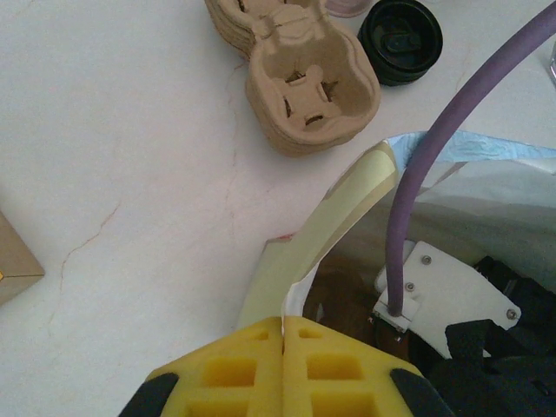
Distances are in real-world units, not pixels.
line length point (64, 82) to point (206, 142): 14.9 cm
point (159, 122) depth from viewpoint: 34.4 cm
point (206, 142) depth from viewpoint: 35.0 cm
